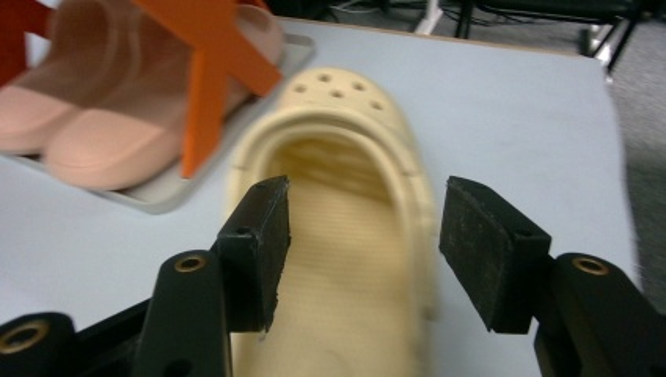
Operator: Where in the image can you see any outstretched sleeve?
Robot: No outstretched sleeve in view.
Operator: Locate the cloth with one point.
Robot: Not in this picture.
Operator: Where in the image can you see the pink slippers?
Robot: (96, 118)
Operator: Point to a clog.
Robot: (346, 236)
